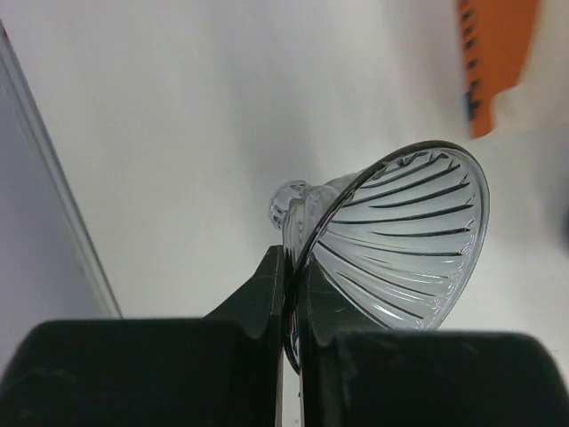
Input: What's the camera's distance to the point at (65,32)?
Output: It's roughly 32.5 centimetres from the lens.
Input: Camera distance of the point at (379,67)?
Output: Somewhere near 29.2 centimetres.
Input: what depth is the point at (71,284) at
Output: Looks like 41.9 centimetres.
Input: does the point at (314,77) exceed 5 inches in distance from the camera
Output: Yes.
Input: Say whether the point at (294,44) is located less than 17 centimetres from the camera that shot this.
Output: No.
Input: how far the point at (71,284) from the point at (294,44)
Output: Estimated: 37.6 centimetres.
